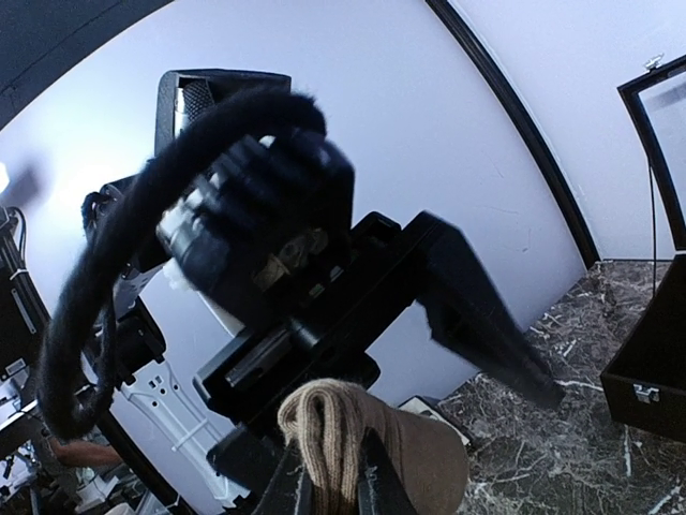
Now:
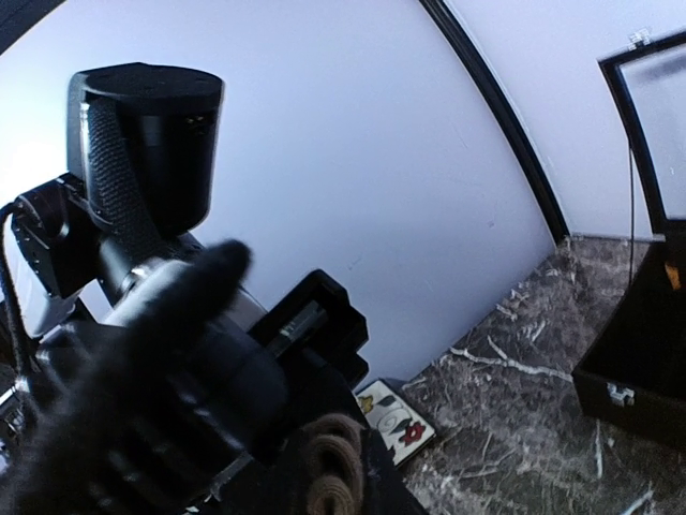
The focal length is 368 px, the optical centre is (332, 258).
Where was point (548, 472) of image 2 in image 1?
[578, 474]
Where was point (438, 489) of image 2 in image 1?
[472, 494]
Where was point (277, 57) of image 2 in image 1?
[326, 89]
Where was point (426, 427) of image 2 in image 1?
[461, 438]
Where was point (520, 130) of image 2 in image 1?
[551, 159]
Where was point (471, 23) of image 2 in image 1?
[503, 58]
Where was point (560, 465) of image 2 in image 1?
[590, 467]
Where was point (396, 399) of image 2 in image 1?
[432, 413]
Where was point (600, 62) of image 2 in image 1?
[620, 89]
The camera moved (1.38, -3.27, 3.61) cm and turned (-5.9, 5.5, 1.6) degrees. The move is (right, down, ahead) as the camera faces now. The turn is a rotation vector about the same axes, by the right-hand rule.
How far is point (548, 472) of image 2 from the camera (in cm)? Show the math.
In image 1: (578, 474)
Lens distortion: too large to triangulate
Depth ≈ 29.5 cm
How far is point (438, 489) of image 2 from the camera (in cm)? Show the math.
In image 1: (472, 494)
Lens distortion: too large to triangulate
Depth ≈ 36.5 cm
